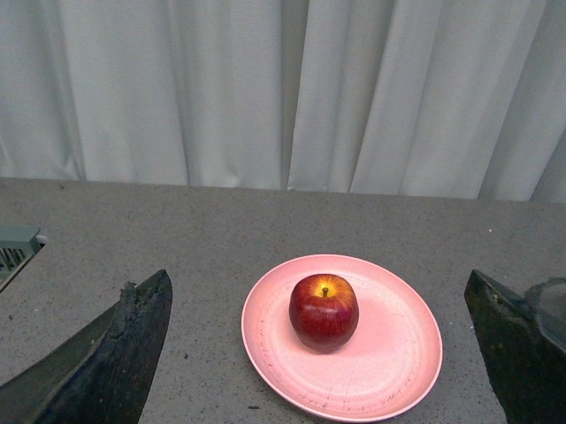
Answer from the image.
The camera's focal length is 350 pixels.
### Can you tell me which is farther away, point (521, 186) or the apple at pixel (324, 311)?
That's point (521, 186).

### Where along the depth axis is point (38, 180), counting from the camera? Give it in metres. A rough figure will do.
Around 0.71 metres.

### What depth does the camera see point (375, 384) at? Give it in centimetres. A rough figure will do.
About 37 centimetres.

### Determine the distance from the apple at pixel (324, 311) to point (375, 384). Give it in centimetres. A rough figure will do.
roughly 10 centimetres

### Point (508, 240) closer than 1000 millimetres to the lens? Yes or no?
Yes

